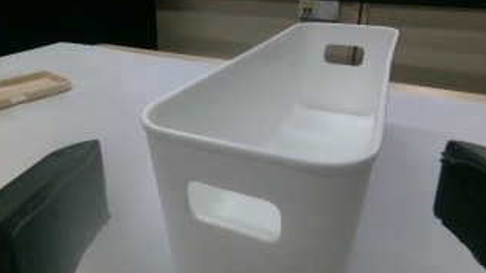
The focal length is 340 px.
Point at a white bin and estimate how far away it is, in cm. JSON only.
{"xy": [264, 134], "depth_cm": 30.4}
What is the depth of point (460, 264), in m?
0.20
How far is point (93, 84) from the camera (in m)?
0.47
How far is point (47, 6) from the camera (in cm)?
150.0
